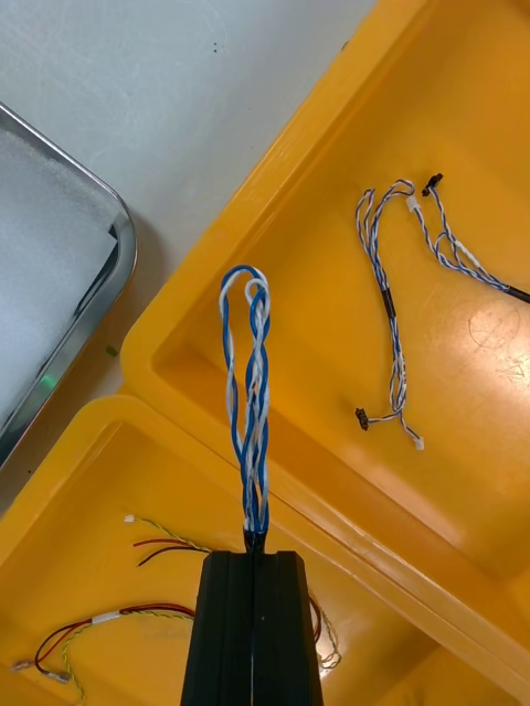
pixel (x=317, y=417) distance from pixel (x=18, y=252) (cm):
21.6
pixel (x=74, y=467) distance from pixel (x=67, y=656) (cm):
21.6
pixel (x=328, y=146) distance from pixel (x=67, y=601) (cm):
37.0
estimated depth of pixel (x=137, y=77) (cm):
24.7
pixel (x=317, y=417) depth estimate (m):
0.292
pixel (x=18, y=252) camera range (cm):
26.6
